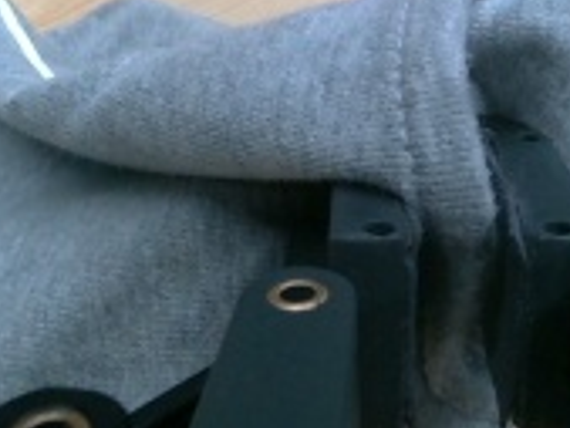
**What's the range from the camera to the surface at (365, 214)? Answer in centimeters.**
8.6

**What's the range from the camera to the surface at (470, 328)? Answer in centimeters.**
9.6

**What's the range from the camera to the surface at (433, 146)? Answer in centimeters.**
8.9

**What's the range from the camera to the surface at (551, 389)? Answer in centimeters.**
8.0

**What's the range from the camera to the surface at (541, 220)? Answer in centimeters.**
7.8

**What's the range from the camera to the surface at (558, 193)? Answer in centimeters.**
8.4

